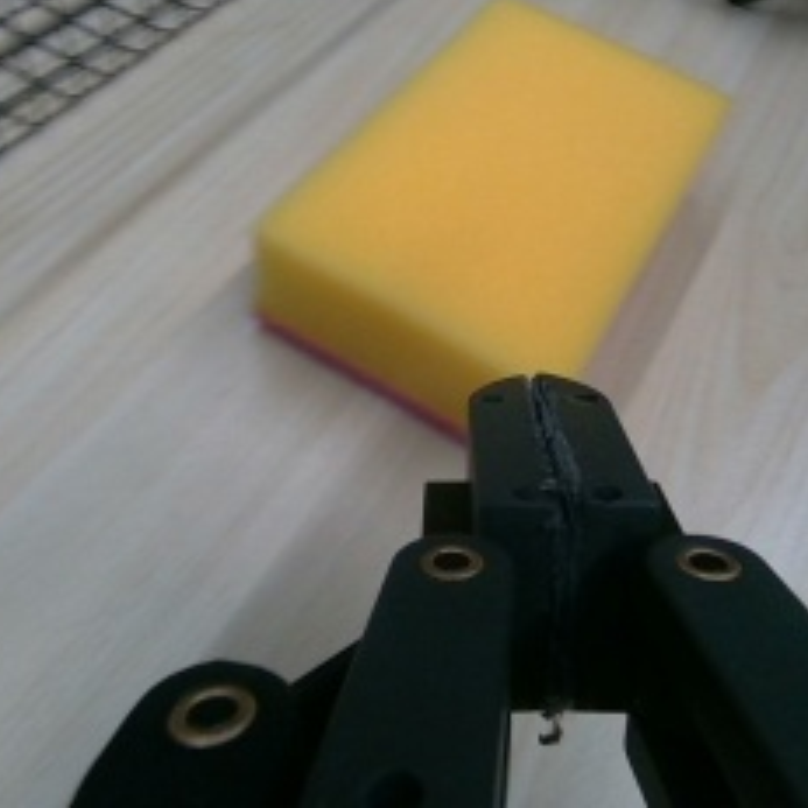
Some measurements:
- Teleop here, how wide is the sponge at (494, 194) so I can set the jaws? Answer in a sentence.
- The sponge at (494, 194) has a width of 0.068 meters.
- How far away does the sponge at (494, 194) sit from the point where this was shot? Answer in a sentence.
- The distance between the camera and the sponge at (494, 194) comes out to 0.165 meters.
